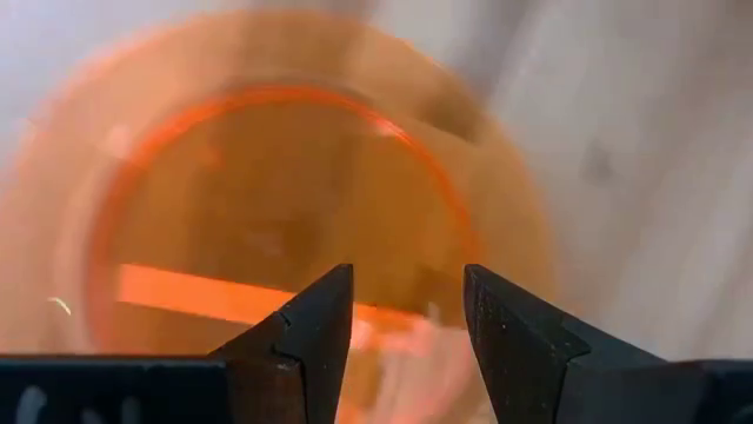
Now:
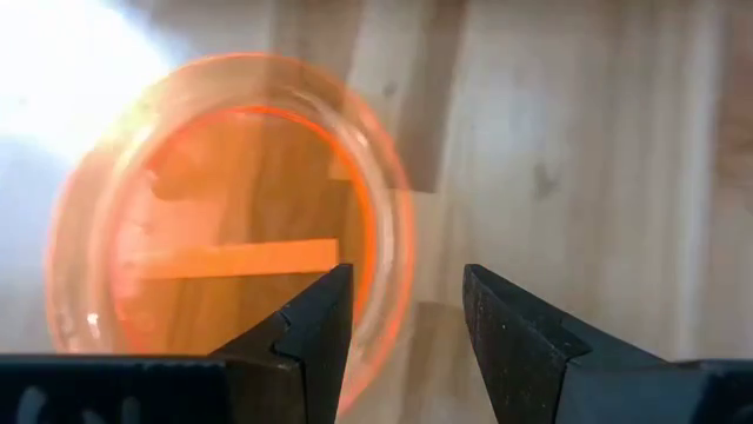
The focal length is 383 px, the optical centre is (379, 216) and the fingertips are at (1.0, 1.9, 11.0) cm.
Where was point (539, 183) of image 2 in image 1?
[596, 166]
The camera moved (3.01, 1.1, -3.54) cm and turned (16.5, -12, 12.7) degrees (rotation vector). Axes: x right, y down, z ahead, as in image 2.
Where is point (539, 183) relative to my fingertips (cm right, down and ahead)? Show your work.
In image 1: (596, 166)
Lens distortion: small
With the camera's turn undone = (596, 166) rotated by (-16.5, 12, -12.7) degrees = (706, 214)
Shift in x = 706 - 539 = 167 px
Pixels from centre = 706 - 379 = 327 px
Depth = (focal length * move right - pixels from centre * move ahead) / shift = (383 * 3.01 - 327 * (-3.54)) / 167 = (1152.83 - (-1157.58)) / 167 = 2310.41 / 167 = 13.8 cm
Right of the camera = (x - centre x) * depth / focal length = (539 - 379) * 13.8 / 383 = 5.8 cm
Down from the camera = (y - centre y) * depth / focal length = (183 - 216) * 13.8 / 383 = -1.2 cm
Offset = (right, down, depth) - fingertips = (5.8, -1.2, 13.8) - (1.0, 1.9, 11.0) = (4.8, -3.1, 2.8) cm
Is that point where the fingertips would close? no
